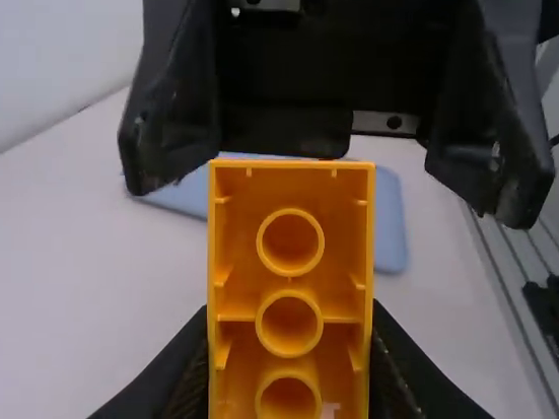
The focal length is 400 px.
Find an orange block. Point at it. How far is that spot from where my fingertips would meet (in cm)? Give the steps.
Where the fingertips would meet: pixel (289, 323), depth: about 9.5 cm
Orange block: pixel (291, 221), depth: about 8.8 cm
Forward = object depth - fingertip depth = 8.8 - 9.5 = -0.7 cm
Right of the fingertips: about 0.0 cm
Down from the fingertips: about -2.5 cm
Distance = sqrt(forward^2 + right^2 + down^2) = sqrt((-0.7)^2 + 0.0^2 + (-2.5)^2) = 2.6 cm
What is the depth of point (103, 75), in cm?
74.0
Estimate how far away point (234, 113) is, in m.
0.152
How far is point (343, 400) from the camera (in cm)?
8.9
